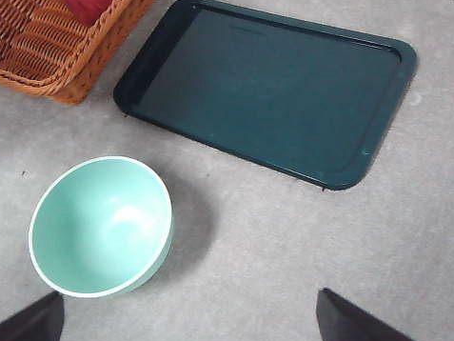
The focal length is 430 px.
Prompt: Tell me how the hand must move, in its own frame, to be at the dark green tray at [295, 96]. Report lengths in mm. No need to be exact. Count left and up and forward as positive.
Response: (-99, 17, 310)

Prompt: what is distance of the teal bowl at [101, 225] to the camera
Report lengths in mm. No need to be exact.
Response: 399

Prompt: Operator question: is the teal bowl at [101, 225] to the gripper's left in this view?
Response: yes

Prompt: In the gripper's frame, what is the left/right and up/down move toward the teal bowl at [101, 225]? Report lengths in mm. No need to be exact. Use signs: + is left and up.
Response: (83, -94)

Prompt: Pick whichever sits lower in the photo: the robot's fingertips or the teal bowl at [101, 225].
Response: the robot's fingertips

